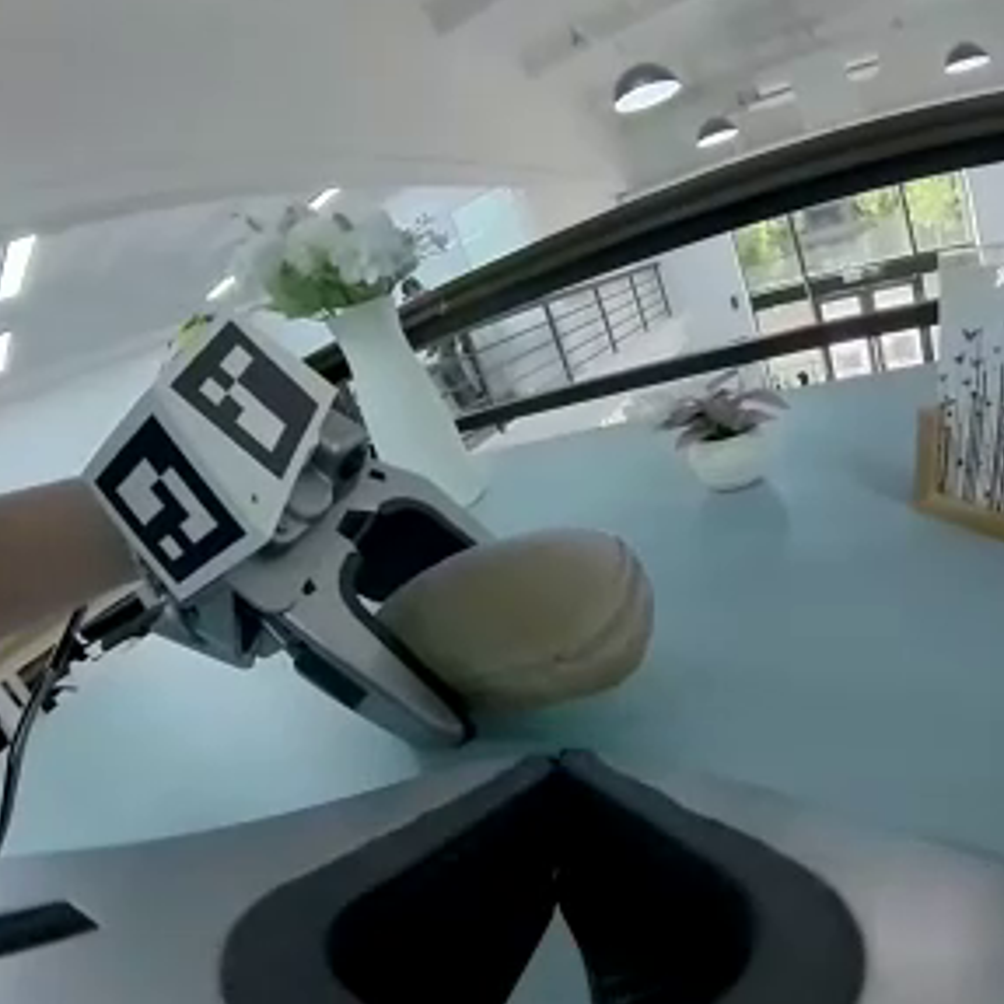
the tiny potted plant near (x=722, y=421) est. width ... 8 cm.
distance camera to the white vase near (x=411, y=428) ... 52 cm.
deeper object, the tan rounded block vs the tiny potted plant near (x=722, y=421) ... The tiny potted plant.
